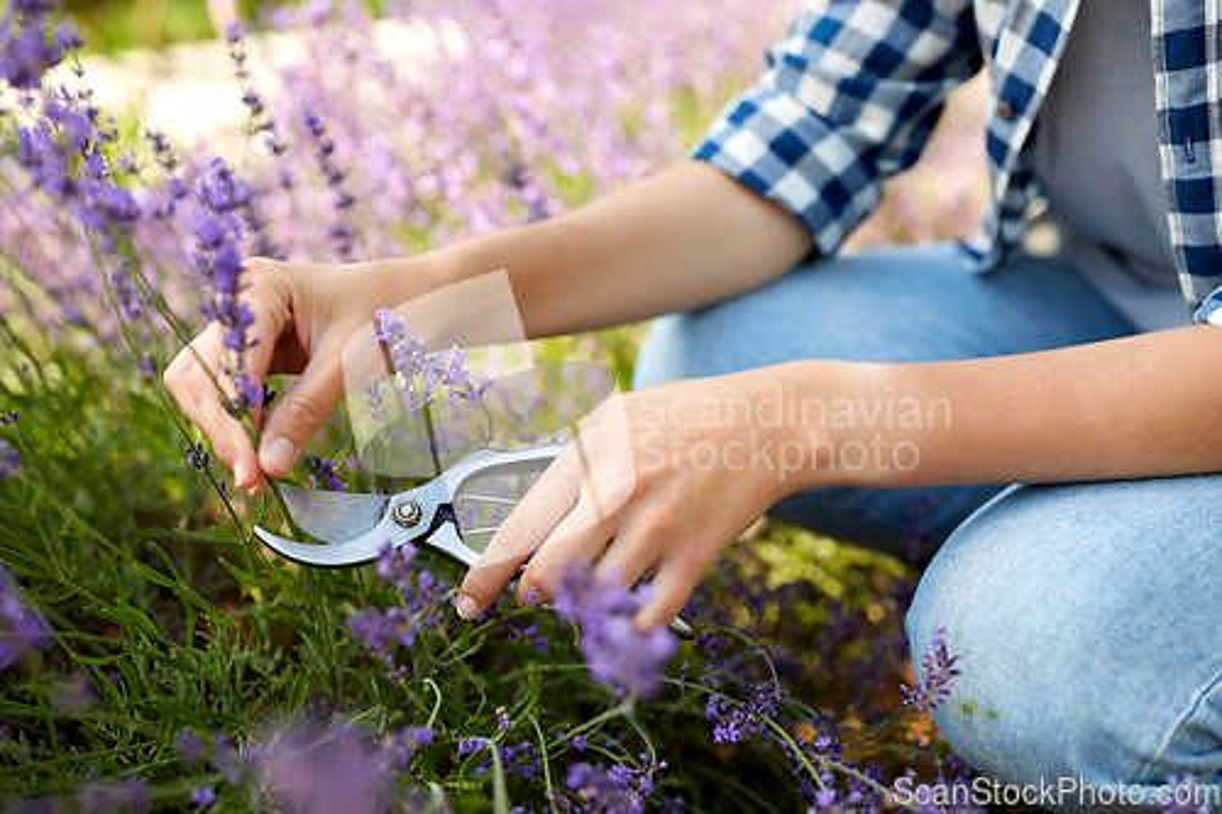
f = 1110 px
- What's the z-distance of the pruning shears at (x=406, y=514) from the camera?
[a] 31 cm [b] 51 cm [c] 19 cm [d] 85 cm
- b
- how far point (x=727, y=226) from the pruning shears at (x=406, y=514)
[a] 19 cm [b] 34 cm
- b
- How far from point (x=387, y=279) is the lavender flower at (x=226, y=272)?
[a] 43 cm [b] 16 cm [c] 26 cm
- b
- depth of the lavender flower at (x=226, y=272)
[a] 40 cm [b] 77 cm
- a
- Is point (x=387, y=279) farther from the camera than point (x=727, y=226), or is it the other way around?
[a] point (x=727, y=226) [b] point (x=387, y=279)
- a
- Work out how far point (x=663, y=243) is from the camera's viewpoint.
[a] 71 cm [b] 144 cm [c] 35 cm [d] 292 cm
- a
